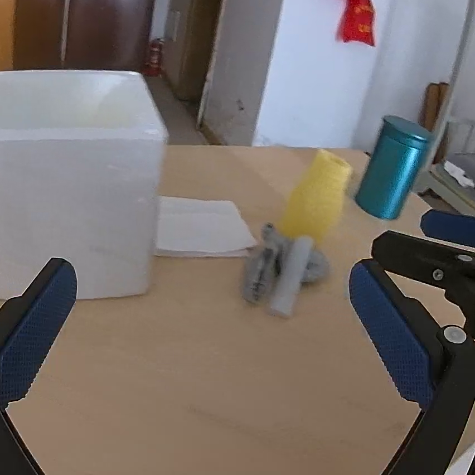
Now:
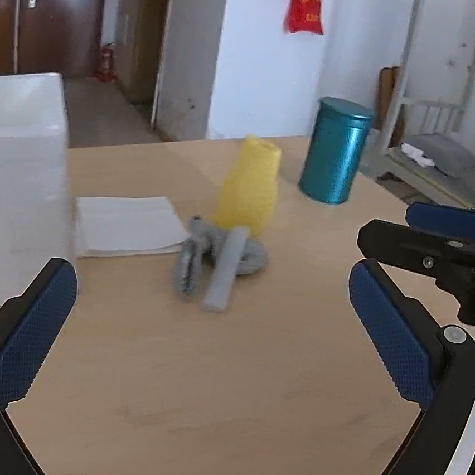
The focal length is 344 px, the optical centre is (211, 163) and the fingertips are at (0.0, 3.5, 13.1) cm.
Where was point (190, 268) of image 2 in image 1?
[261, 275]
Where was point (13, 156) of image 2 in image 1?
[110, 158]
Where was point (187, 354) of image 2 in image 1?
[253, 356]
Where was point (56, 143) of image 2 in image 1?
[155, 148]
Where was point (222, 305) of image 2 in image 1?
[287, 311]
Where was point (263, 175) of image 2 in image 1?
[331, 189]
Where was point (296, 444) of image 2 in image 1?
[345, 446]
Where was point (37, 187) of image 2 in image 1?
[128, 188]
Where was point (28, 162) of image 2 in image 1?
[122, 164]
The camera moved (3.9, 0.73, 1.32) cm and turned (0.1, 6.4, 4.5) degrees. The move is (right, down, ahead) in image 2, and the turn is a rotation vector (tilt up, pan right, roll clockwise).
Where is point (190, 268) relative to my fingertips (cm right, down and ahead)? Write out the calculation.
Same point in image 1: (261, 275)
Lens distortion: too large to triangulate
Depth by eye ≈ 30.1 cm
Right of the camera ≈ -1.9 cm
Down from the camera ≈ 9.6 cm
From the fingertips = (right, down, depth) - fingertips = (-1.9, 9.6, 30.1) - (0.0, 3.5, 13.1) = (-1.9, 6.1, 17.0) cm
Would closing now pinch that exact spot? no
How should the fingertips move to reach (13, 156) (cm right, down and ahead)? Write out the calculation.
Same point in image 1: (110, 158)
Lens distortion: too large to triangulate
Depth by eye ≈ 19.8 cm
Right of the camera ≈ -13.0 cm
Down from the camera ≈ -0.4 cm
From the fingertips = (right, down, depth) - fingertips = (-13.0, -0.4, 19.8) - (0.0, 3.5, 13.1) = (-13.0, -3.9, 6.7) cm
Would closing now pinch that exact spot? no
